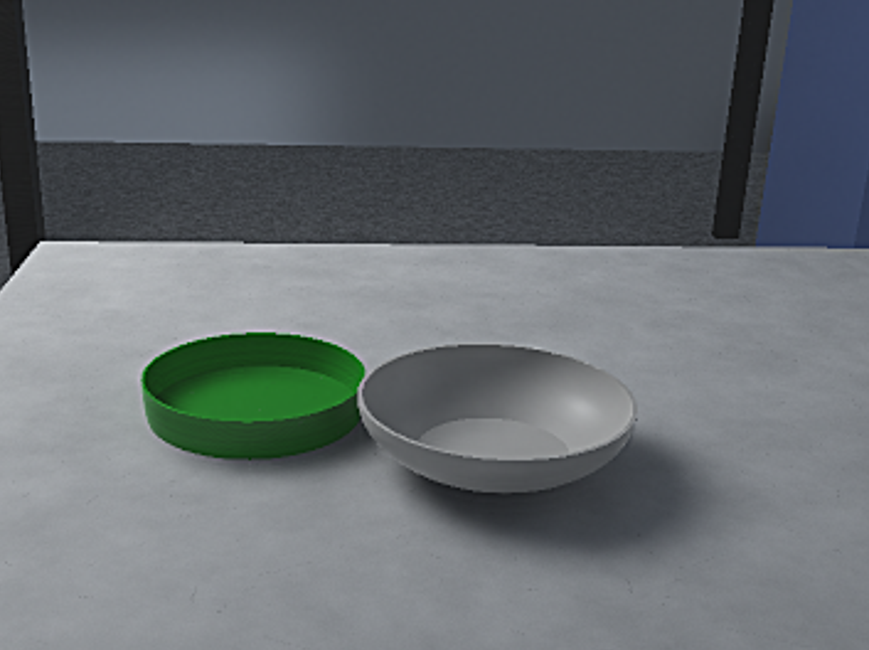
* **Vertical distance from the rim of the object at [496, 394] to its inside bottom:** 3.8 cm
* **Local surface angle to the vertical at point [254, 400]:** 90°
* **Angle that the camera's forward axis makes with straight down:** 69°
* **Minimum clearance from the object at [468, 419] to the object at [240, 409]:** 1.1 cm
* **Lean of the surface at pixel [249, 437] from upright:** 3°
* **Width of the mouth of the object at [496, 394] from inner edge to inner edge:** 16.0 cm
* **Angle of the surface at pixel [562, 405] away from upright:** 51°
